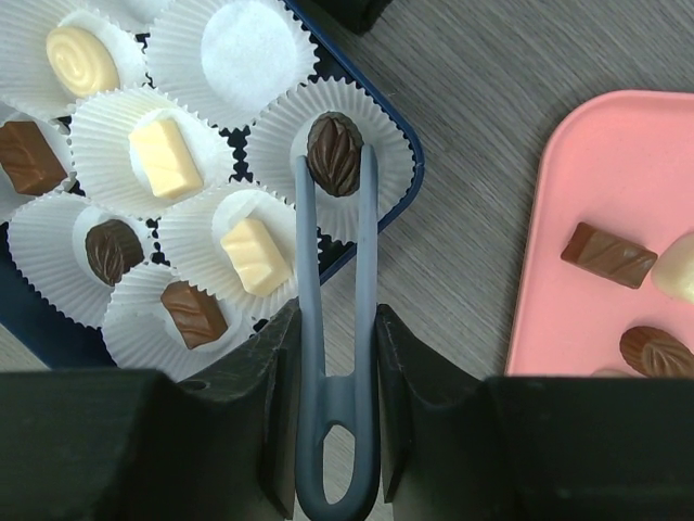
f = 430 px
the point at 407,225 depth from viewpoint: 21.5 centimeters
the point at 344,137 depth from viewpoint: 17.1 centimeters
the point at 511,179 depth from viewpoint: 20.6 centimeters
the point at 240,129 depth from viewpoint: 18.9 centimeters
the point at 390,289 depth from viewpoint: 22.3 centimeters
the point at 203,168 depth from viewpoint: 20.2 centimeters
